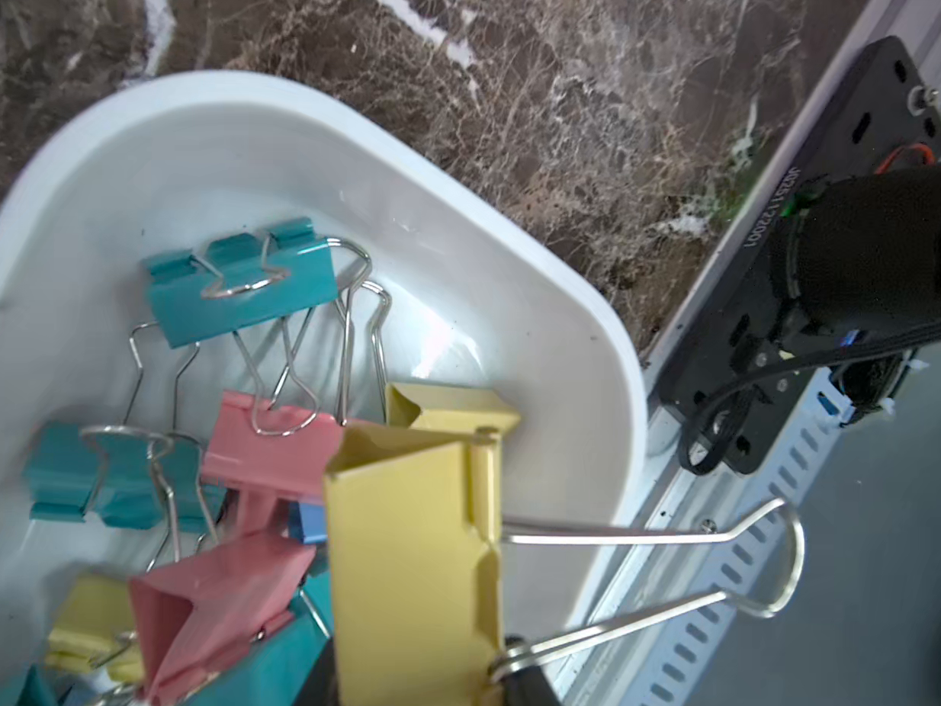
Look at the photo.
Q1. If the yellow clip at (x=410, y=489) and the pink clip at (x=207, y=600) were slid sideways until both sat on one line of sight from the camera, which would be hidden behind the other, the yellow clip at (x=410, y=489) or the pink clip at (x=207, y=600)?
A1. the pink clip

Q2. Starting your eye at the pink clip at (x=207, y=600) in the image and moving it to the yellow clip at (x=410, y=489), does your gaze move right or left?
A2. right

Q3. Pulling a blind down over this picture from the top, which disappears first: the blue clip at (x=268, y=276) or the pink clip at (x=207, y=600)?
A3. the blue clip

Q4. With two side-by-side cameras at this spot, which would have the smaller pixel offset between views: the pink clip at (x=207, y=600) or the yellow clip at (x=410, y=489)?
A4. the pink clip

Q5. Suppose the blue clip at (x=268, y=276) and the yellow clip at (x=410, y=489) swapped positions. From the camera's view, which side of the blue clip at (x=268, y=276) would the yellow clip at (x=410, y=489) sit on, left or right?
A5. left

